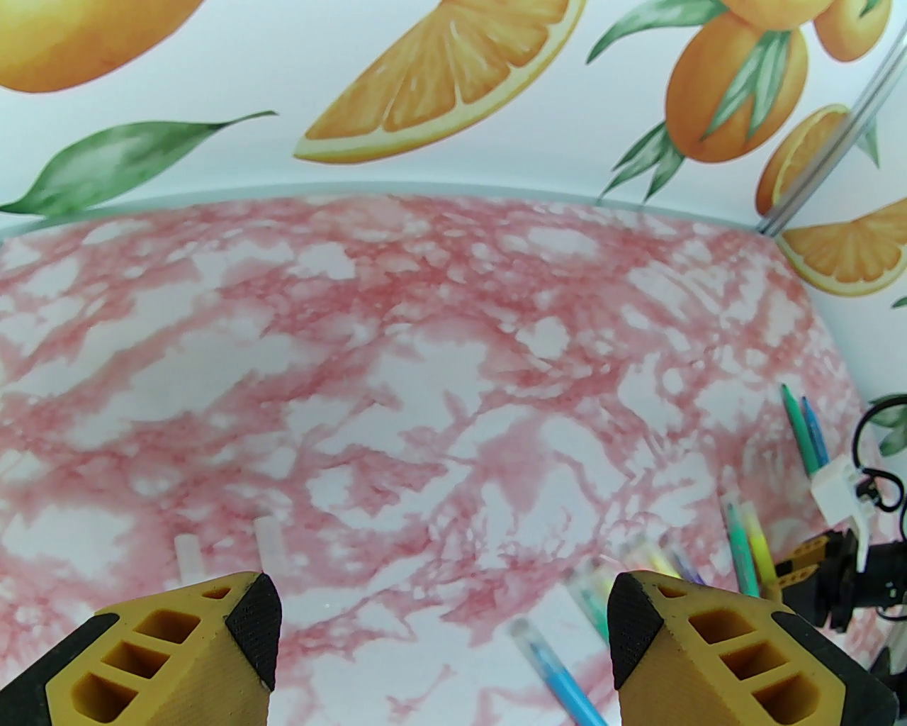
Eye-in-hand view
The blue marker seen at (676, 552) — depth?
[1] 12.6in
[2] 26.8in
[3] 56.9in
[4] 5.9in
1
